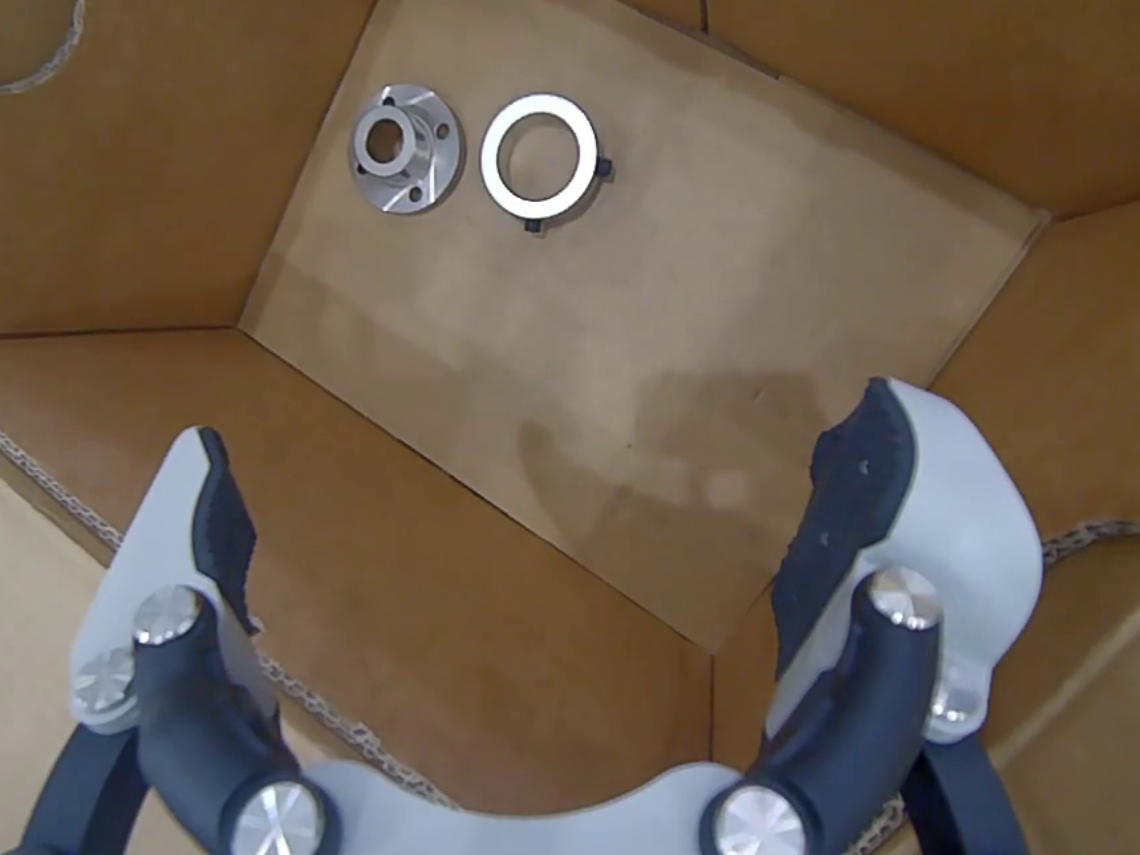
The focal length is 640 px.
object width the metal flanged hub near (x=404, y=149): 49 millimeters
the metal flanged hub near (x=404, y=149) depth from viewpoint: 272 millimeters
